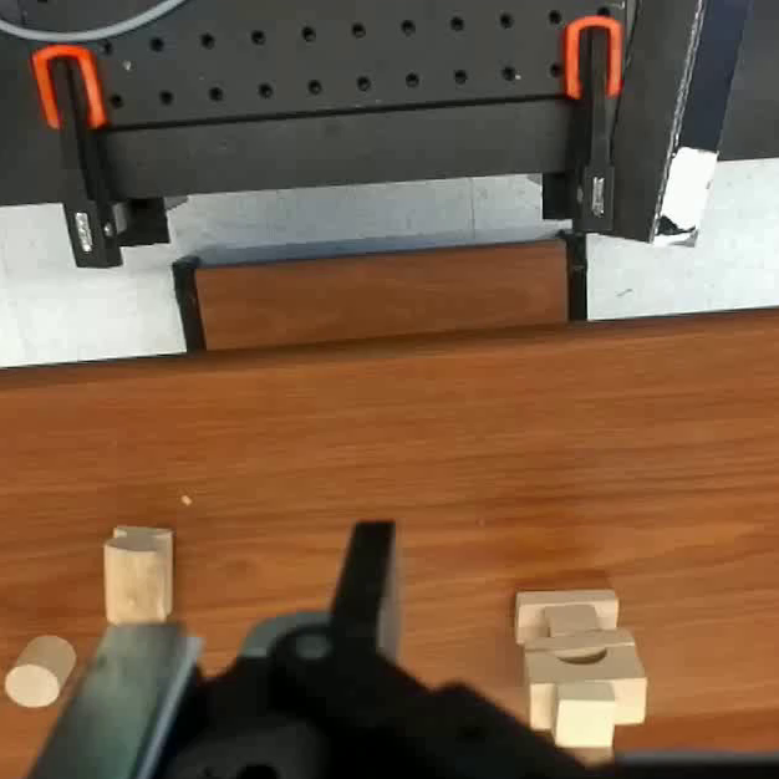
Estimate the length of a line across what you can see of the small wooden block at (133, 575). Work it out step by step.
True size ≈ 3.6 cm
Edge pixels: (105, 575), (172, 575)
Apparent size = 172 - 105 = 67 px
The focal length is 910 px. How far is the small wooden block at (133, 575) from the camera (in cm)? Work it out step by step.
Distance = focal length · true size / apparent size = 910 · 3.6 / 67 = 48.9 cm
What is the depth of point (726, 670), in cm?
59.5
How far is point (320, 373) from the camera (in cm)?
49.8
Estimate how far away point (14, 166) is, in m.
0.535
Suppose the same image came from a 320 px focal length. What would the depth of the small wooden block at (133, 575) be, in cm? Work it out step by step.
Distance = focal length · true size / apparent size = 320 · 3.6 / 67 = 17.2 cm
